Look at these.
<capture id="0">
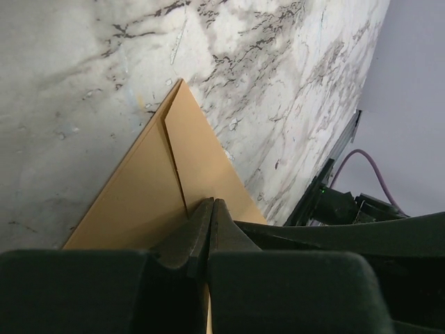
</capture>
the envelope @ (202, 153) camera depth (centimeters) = 12.8
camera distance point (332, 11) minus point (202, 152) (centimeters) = 10.0
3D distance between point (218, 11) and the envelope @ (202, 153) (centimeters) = 5.9
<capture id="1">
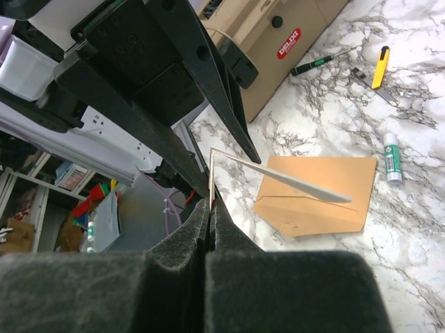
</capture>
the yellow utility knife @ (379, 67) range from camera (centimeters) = 50.6
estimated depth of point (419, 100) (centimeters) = 44.2
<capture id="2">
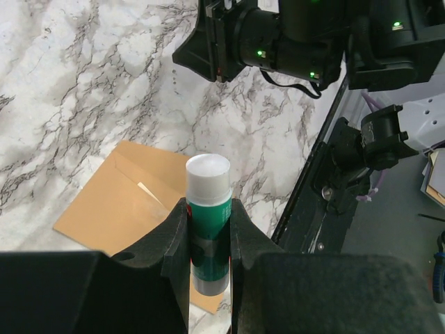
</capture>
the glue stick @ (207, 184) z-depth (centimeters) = 10.3
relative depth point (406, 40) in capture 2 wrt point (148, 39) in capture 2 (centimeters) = -18.5
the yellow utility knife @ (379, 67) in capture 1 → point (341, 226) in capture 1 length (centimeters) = 30.9
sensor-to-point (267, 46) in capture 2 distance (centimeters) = 27.5
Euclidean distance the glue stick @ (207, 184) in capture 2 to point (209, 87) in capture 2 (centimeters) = 36.7
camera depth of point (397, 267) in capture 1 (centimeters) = 36.5
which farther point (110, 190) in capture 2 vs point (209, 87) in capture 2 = point (209, 87) in capture 2
